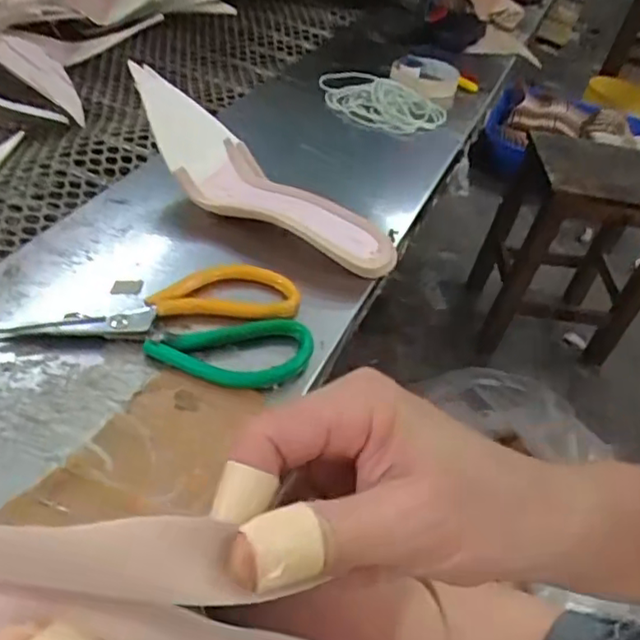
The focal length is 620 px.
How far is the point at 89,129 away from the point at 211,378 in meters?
0.349

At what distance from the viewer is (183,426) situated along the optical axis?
35.3 cm

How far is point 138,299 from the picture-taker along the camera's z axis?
417mm

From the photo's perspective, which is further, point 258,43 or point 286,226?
point 258,43

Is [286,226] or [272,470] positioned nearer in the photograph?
[272,470]

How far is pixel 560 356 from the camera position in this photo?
159.9cm

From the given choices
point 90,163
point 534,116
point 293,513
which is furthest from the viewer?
point 534,116

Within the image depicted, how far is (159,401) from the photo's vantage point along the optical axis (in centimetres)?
36.3

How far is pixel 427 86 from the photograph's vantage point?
2.335 ft

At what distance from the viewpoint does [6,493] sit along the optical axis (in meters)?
0.312

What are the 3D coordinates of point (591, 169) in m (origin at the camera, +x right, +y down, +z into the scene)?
(0.500, -0.276, 1.142)

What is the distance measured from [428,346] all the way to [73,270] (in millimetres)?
1233

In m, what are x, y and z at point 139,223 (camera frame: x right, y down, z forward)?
(-0.140, -0.075, 0.482)

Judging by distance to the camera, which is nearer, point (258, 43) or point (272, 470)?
point (272, 470)

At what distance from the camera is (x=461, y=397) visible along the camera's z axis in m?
1.159

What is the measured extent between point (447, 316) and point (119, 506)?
53.85 inches

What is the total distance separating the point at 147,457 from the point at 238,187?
0.804ft

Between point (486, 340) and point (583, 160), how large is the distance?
50.4 centimetres

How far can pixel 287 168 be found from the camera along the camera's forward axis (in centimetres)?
70.6

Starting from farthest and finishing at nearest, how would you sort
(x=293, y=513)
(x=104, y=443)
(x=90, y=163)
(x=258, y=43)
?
(x=258, y=43)
(x=90, y=163)
(x=104, y=443)
(x=293, y=513)

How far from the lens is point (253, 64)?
77.4cm

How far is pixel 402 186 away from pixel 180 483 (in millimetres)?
595

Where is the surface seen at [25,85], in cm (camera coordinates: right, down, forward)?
(-28.3, -22.5, 59.5)
